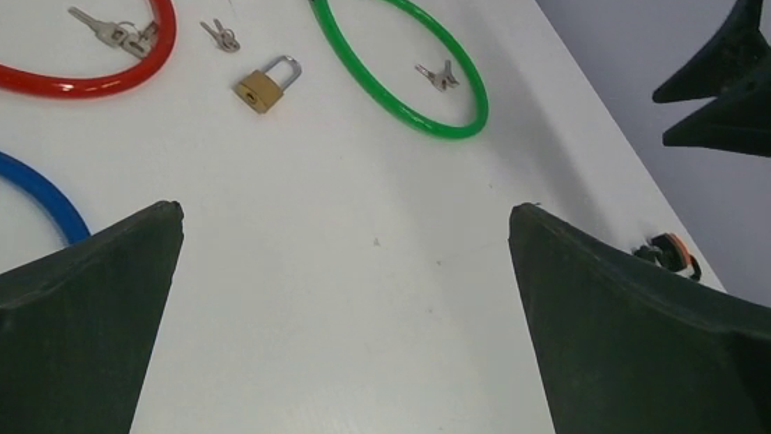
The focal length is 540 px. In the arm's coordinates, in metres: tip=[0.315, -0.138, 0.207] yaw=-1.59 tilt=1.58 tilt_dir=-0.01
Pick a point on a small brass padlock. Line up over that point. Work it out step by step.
Small brass padlock: at (258, 90)
Where the gripper would land: (141, 391)
Offset right in the picture ≈ 0.030 m
Offset up in the picture ≈ 0.223 m
Picture right, in the arm's axes = (cos(yaw), sin(yaw)) = (cos(-1.59), sin(-1.59)) = (-0.019, -1.000)
Picture up, in the arm's axes = (-sin(yaw), cos(yaw)) = (1.000, -0.019)
Move = offset right × picture right + offset up × picture up = 0.030 × (-0.019, -1.000) + 0.223 × (1.000, -0.019) = (0.222, -0.034) m
Goal = tip + move = (0.315, -0.138) + (0.222, -0.034) = (0.537, -0.172) m
Length of the move = √(0.222² + (-0.034)²) = 0.225 m
Lined up before moving (within 0.02 m)? 0.225 ≥ 0.02, so no
